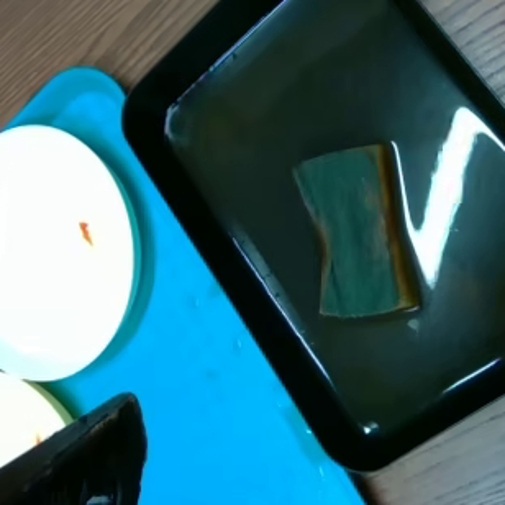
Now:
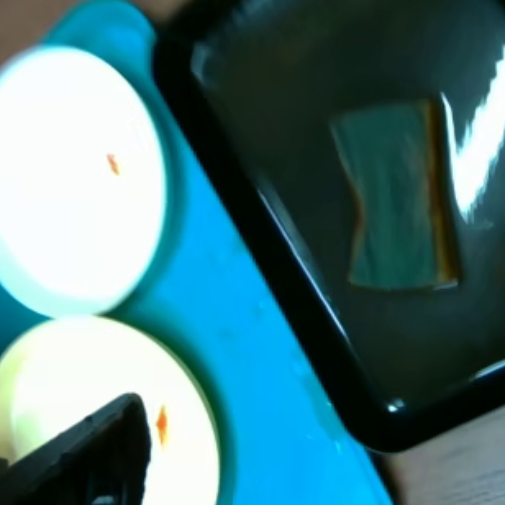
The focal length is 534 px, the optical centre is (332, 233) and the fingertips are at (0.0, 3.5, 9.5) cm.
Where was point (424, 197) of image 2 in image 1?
[381, 231]
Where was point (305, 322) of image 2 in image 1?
[281, 354]
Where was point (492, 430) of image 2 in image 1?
[464, 442]
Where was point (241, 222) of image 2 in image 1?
[215, 265]
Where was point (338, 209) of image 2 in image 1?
[306, 247]
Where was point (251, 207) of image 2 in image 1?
[224, 250]
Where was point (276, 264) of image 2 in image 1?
[249, 302]
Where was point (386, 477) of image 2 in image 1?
[368, 498]
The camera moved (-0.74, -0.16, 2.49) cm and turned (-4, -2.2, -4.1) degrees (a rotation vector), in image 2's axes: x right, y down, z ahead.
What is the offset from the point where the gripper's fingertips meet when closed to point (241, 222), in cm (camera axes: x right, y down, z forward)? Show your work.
Match in image 1: (215, 265)
Lens distortion: small
With the camera's turn undone = (215, 265) rotated by (4, 2.2, 4.1) degrees = (236, 220)
Shift in x = 236 - 241 = -5 px, too small to triangulate
Estimated depth ~ 31.6 cm
Right of the camera = (x - centre x) * depth / focal length = (241 - 332) * 31.6 / 534 = -5.4 cm
Down from the camera = (y - centre y) * depth / focal length = (222 - 233) * 31.6 / 534 = -0.7 cm
From the fingertips = (right, down, depth) - fingertips = (-5.4, -0.7, 31.6) - (0.0, 3.5, 9.5) = (-5.4, -4.2, 22.1) cm
Would closing now pinch that exact spot? no
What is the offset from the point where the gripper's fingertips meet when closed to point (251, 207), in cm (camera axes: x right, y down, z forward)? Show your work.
Match in image 1: (224, 250)
Lens distortion: small
With the camera's turn undone = (224, 250) rotated by (4, 2.2, 4.1) degrees = (246, 206)
Shift in x = 246 - 251 = -5 px, too small to triangulate
Estimated depth ~ 32.1 cm
Right of the camera = (x - centre x) * depth / focal length = (251 - 332) * 32.1 / 534 = -4.9 cm
Down from the camera = (y - centre y) * depth / focal length = (207 - 233) * 32.1 / 534 = -1.6 cm
From the fingertips = (right, down, depth) - fingertips = (-4.9, -1.6, 32.1) - (0.0, 3.5, 9.5) = (-4.9, -5.1, 22.6) cm
Would closing now pinch that exact spot? no
